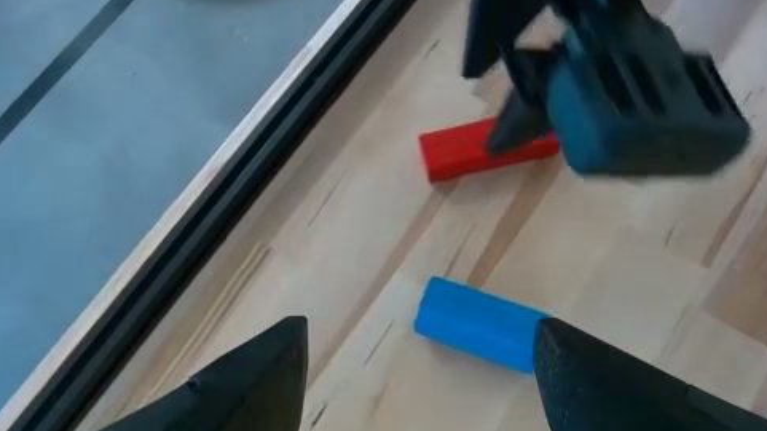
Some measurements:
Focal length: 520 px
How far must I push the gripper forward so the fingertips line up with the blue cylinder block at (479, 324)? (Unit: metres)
0.121
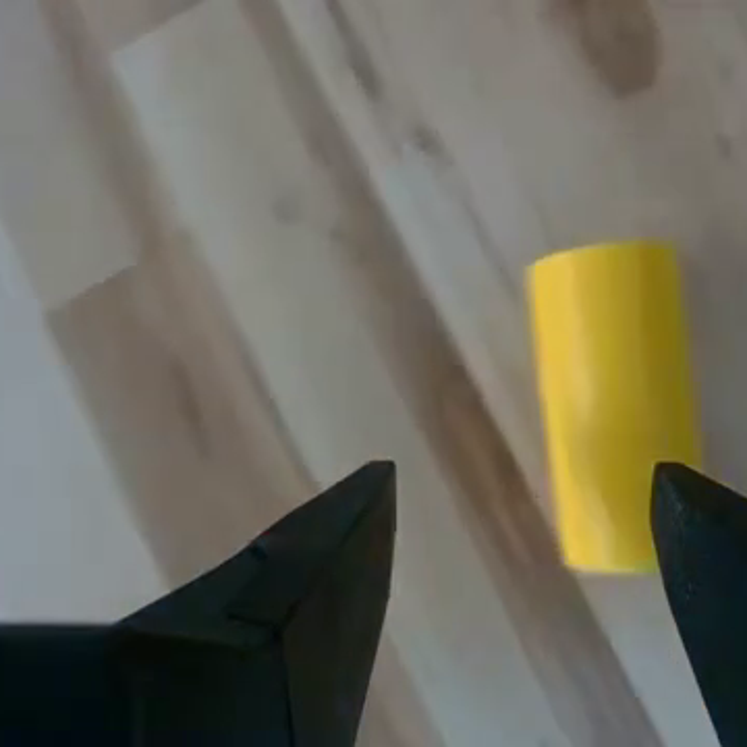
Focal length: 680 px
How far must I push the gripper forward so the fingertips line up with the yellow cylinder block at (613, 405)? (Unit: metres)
0.017
